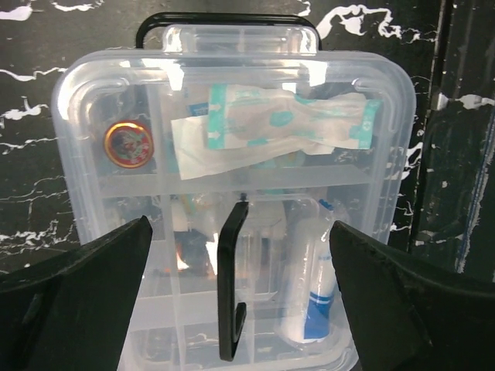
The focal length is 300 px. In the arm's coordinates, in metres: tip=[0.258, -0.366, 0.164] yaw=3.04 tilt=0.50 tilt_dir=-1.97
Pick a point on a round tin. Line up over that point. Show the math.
Round tin: pixel (128, 144)
Where the gripper would land: (233, 209)
Offset right in the image ~ -0.052 m
Offset up in the image ~ 0.037 m
Image right, in the arm's axes = (cos(yaw), sin(yaw)) = (cos(3.04), sin(3.04)) = (-0.995, 0.101)
Image up, in the arm's axes = (-sin(yaw), cos(yaw)) = (-0.101, -0.995)
Move = offset right * image right + offset up * image up = -0.052 * (-0.995, 0.101) + 0.037 * (-0.101, -0.995) = (0.048, -0.042) m
New position = tip + move = (0.258, -0.366) + (0.048, -0.042) = (0.306, -0.408) m
Length of the move = sqrt(0.048**2 + (-0.042)**2) = 0.064 m
Lined up before the move (within 0.02 m)? 0.064 >= 0.02, so no
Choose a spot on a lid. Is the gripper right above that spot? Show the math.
Lid: pixel (363, 100)
Where the gripper would land: (233, 209)
Offset right in the image ~ 0.066 m
Offset up in the image ~ 0.057 m
Image right, in the arm's axes = (cos(yaw), sin(yaw)) = (cos(3.04), sin(3.04)) = (-0.995, 0.101)
Image up, in the arm's axes = (-sin(yaw), cos(yaw)) = (-0.101, -0.995)
Move = offset right * image right + offset up * image up = 0.066 * (-0.995, 0.101) + 0.057 * (-0.101, -0.995) = (-0.071, -0.050) m
New position = tip + move = (0.258, -0.366) + (-0.071, -0.050) = (0.187, -0.416) m
Length of the move = sqrt((-0.071)**2 + (-0.050)**2) = 0.087 m
Lined up (within 0.02 m)? 0.087 >= 0.02, so no
